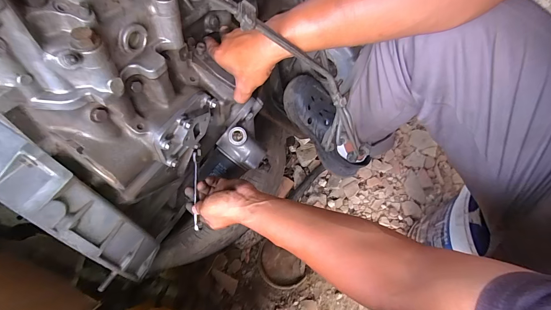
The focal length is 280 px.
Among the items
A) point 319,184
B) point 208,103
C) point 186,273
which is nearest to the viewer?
point 208,103

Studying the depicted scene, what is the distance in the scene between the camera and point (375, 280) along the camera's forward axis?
0.915ft

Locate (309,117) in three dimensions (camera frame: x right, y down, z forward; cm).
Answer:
(7.7, -8.6, 63.3)

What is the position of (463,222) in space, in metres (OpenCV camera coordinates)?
(0.318, 0.114, 0.471)

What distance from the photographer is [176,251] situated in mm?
602

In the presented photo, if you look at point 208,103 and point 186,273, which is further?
point 186,273

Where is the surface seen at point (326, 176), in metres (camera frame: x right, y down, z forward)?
(0.153, 0.064, 0.834)

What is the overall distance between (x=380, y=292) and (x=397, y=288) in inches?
0.71

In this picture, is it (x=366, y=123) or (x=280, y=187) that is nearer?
(x=366, y=123)

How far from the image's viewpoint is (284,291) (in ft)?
2.30

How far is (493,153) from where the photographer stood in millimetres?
341

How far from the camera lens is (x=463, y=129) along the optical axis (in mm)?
350

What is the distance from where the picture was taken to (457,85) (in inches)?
12.54

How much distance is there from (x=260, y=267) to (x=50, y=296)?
42.7 cm

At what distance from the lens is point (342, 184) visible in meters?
0.82

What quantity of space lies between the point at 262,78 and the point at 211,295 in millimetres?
586

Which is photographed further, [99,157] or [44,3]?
[99,157]

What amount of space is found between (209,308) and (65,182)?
1.597 feet

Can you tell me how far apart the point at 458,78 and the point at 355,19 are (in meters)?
0.14

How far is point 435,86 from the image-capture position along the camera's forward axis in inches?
12.87

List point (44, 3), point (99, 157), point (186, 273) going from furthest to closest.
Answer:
point (186, 273) → point (99, 157) → point (44, 3)

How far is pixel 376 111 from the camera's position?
451mm

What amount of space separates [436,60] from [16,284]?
71.7 cm
